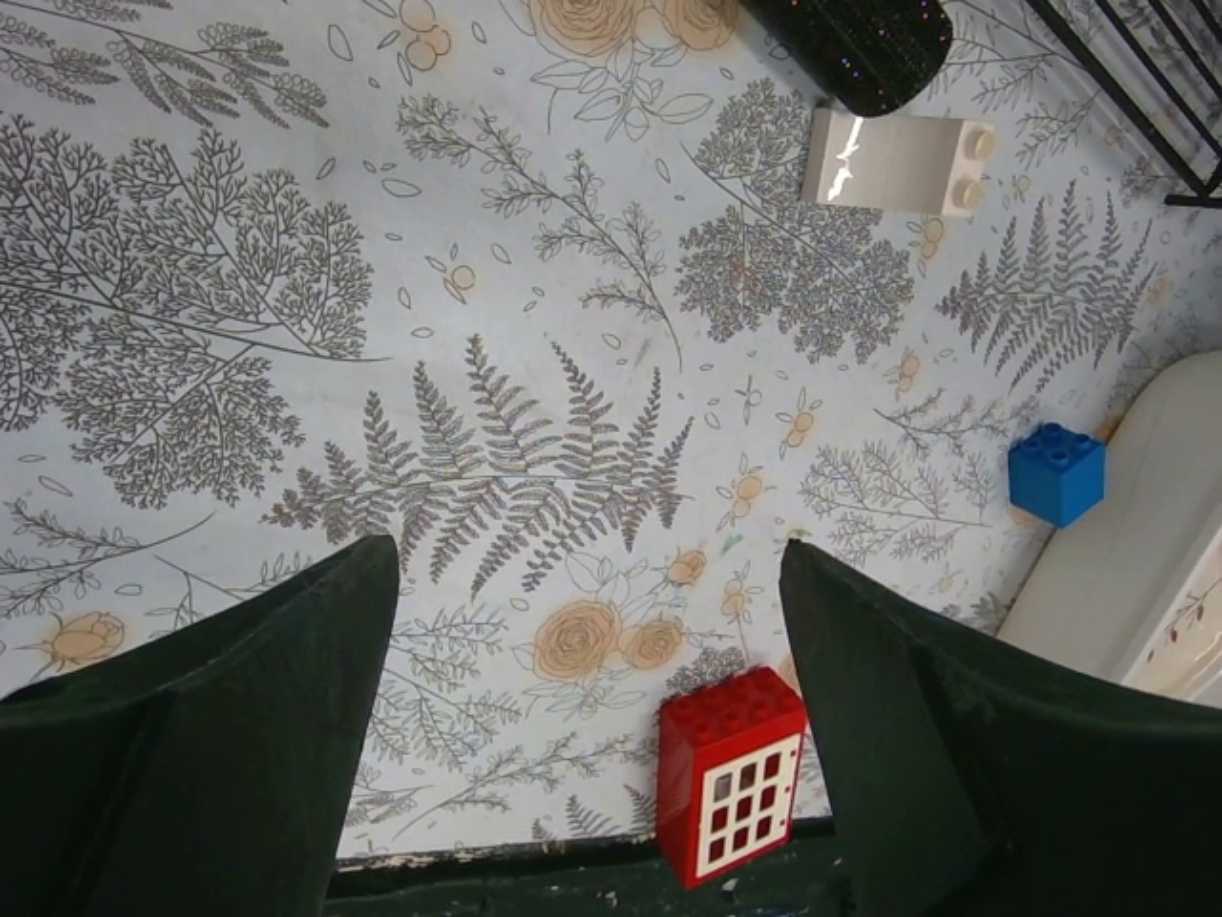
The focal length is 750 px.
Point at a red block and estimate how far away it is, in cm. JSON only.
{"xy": [732, 736], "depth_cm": 33.8}
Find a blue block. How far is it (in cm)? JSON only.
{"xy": [1058, 467], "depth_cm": 37.5}
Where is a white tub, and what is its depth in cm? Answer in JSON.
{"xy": [1117, 602], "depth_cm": 39.4}
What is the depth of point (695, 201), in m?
0.259
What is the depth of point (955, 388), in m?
0.357
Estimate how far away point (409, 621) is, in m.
0.277
